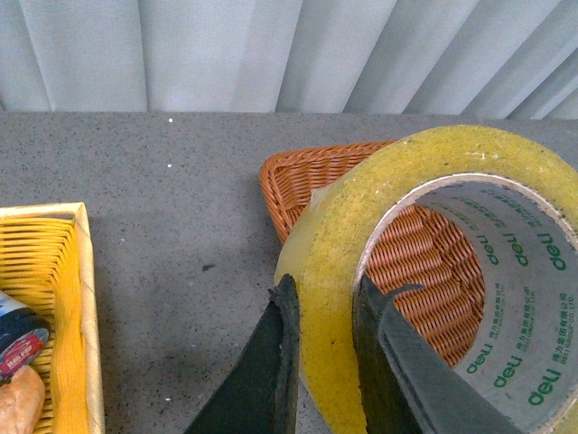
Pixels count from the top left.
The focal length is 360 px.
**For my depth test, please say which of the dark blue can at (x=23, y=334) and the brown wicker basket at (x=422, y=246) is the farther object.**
The brown wicker basket.

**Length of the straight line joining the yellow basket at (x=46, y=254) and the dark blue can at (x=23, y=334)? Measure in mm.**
70 mm.

